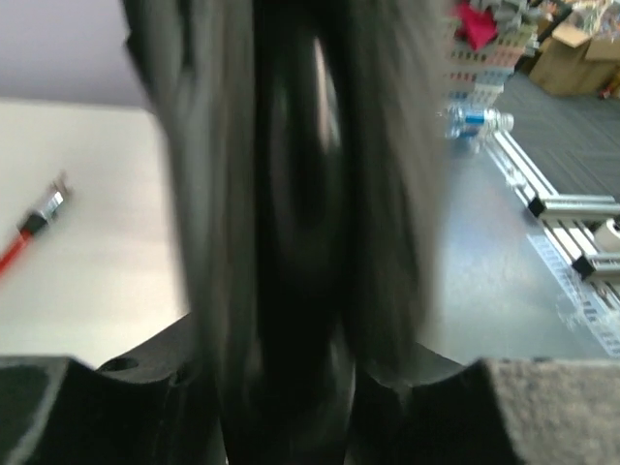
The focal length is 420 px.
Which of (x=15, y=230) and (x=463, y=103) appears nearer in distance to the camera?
(x=15, y=230)

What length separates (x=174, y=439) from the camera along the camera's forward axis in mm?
64

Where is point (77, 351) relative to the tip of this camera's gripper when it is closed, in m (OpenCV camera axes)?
(-0.212, 0.095, 0.235)

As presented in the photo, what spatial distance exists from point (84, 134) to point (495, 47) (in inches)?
26.77

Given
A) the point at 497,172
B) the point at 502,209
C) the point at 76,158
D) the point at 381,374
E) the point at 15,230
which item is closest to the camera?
the point at 381,374

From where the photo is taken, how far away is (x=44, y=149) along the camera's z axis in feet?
1.836

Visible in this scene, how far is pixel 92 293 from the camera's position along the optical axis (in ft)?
1.404

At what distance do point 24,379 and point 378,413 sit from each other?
0.052 meters

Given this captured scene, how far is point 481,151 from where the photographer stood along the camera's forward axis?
2.579ft

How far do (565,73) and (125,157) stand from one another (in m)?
3.507

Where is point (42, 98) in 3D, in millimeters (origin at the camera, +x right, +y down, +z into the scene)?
(-451, -226, 675)

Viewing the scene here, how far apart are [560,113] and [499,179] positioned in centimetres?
282.9

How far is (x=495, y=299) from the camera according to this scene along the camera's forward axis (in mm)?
536

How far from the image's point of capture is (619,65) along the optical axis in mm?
3309

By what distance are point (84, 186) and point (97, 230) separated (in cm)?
8.2

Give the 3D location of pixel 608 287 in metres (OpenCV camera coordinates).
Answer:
(0.416, 0.076, 0.595)

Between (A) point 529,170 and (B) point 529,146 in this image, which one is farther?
(B) point 529,146

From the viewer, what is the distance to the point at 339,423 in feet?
0.274

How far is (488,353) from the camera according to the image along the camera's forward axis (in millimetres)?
477

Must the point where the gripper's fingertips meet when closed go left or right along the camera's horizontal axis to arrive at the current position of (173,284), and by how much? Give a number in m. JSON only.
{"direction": "left", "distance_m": 0.143}

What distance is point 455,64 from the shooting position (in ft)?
2.392

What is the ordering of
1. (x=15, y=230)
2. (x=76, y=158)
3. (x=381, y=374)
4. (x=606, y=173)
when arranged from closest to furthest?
(x=381, y=374), (x=15, y=230), (x=76, y=158), (x=606, y=173)

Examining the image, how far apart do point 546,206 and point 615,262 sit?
0.119 meters

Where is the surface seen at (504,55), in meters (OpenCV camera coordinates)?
(0.334, -0.305, 0.731)

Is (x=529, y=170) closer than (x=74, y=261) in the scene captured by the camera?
No

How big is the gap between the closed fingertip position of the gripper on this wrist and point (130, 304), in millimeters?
338

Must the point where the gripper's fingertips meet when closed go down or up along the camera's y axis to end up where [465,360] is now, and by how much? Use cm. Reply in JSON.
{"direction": "down", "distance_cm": 12.3}
